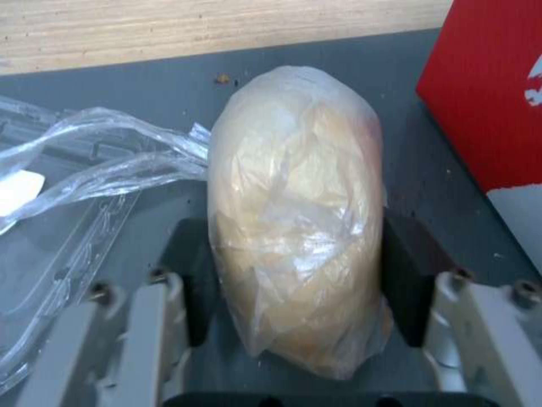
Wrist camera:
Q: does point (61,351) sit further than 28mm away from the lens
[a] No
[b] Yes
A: b
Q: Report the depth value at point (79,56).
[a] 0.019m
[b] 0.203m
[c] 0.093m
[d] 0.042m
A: b
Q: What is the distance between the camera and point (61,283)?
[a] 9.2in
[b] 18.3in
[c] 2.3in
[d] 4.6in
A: d
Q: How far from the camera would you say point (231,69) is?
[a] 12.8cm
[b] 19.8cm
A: b
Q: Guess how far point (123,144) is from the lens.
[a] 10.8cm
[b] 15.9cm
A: b
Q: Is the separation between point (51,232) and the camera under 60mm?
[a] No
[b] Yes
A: a
